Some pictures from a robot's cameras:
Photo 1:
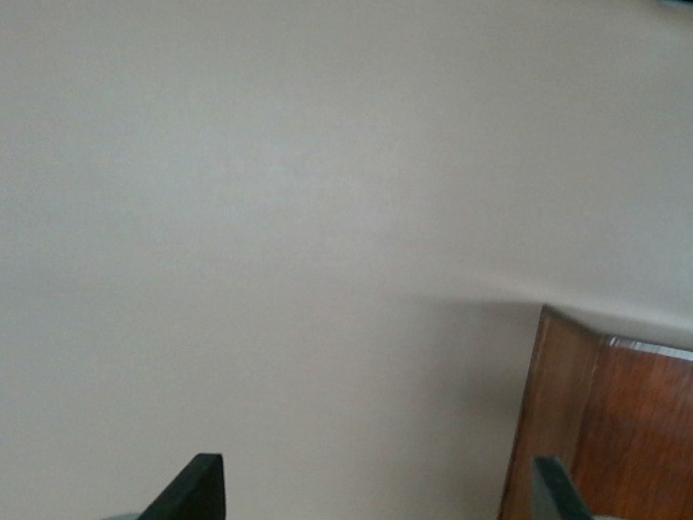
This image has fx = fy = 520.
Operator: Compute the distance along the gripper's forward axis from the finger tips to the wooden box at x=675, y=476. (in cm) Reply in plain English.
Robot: It's 21.7 centimeters.
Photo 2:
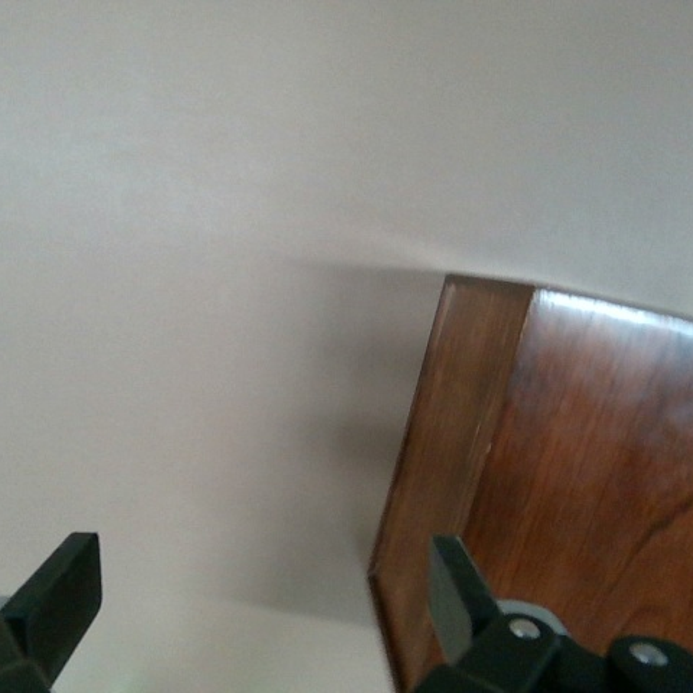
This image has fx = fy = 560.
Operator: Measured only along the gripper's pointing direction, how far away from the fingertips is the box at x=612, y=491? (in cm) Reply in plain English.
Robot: 21.7 centimeters ahead.
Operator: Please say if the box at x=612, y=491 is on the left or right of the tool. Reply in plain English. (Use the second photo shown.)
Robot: Right for the box at x=612, y=491.
